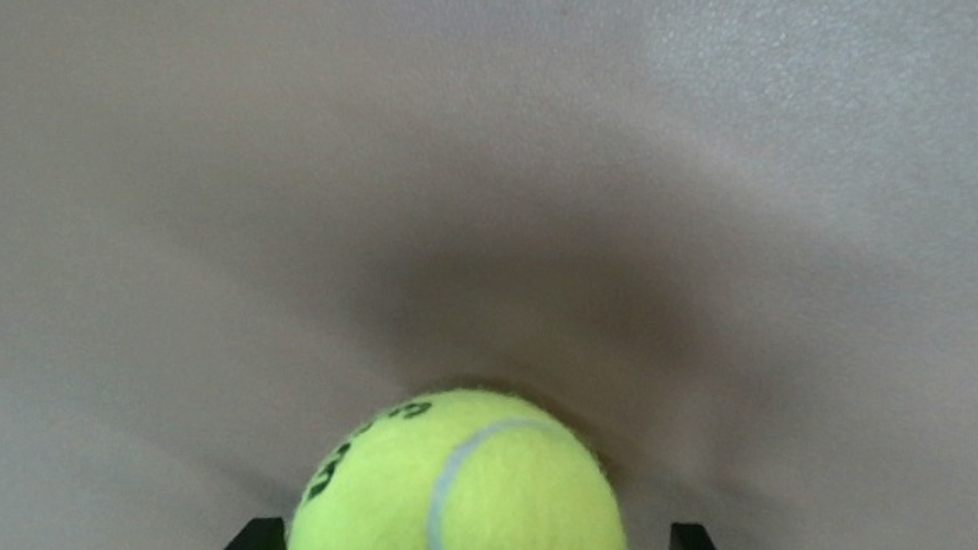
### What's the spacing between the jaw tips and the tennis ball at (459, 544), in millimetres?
59 mm.

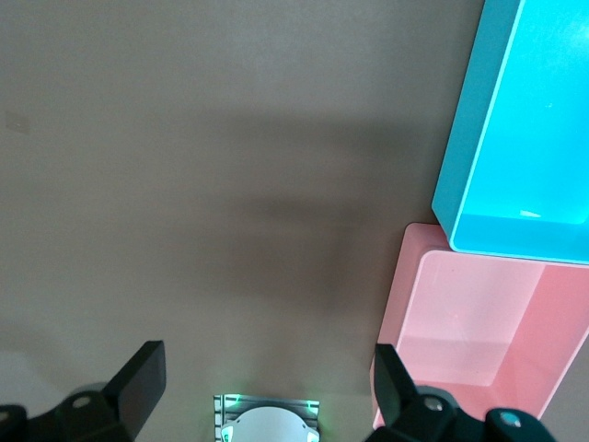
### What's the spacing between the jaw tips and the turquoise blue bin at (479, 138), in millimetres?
315 mm.

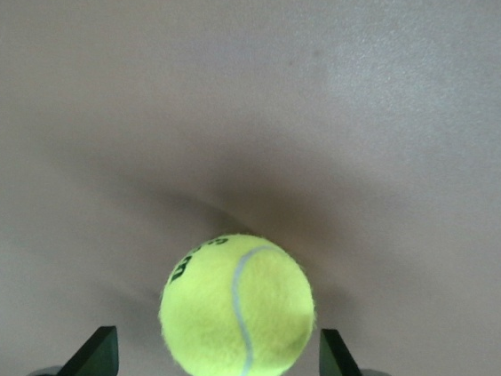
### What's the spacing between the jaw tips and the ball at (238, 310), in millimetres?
43 mm.

